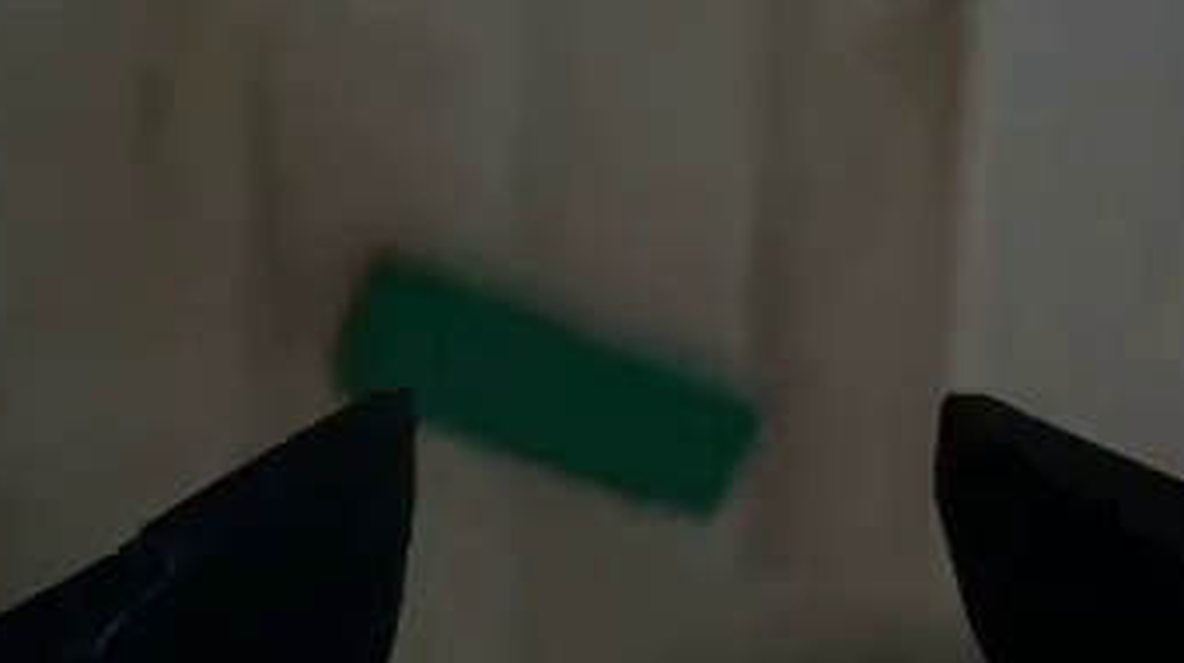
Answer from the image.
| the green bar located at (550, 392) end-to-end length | 8.1cm |
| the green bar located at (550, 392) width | 2.7cm |
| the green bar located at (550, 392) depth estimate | 20.7cm |
